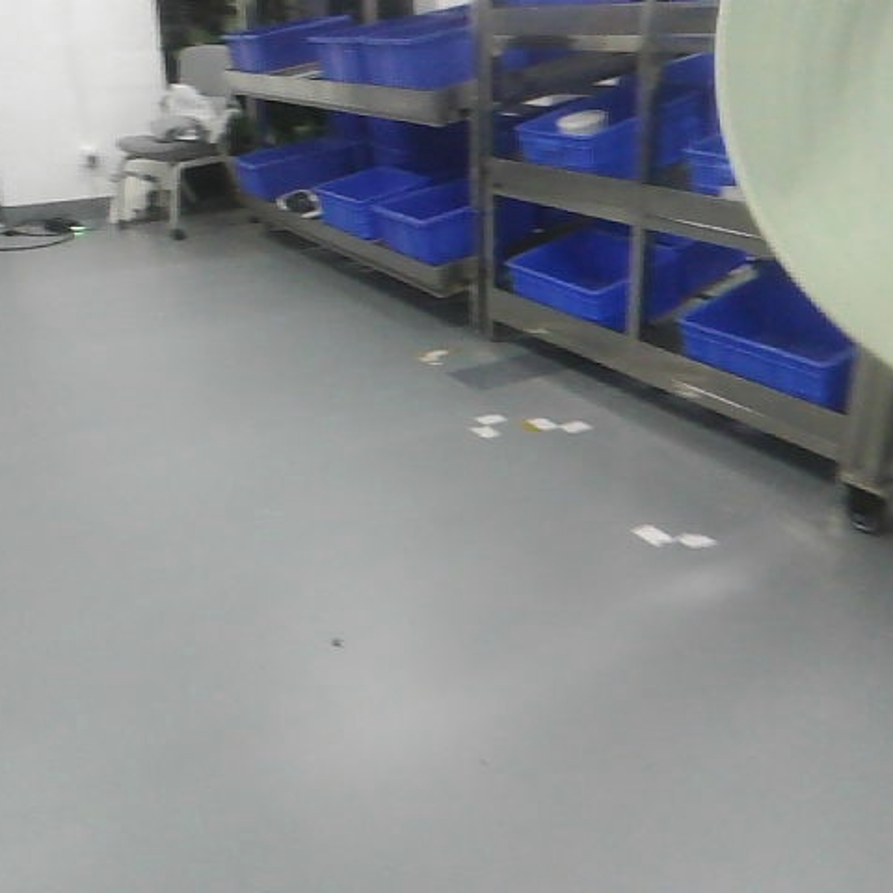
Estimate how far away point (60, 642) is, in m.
1.579
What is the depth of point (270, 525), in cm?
193.8
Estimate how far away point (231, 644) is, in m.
1.556
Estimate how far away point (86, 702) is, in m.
1.441
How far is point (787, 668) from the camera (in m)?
1.463
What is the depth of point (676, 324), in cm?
221.5
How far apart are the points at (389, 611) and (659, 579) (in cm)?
50.4
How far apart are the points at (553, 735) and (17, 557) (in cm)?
113.8
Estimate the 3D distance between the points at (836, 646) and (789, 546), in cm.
34.2
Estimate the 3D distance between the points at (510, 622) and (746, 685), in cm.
39.9
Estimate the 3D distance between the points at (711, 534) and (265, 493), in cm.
96.4
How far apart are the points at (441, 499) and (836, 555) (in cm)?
80.2
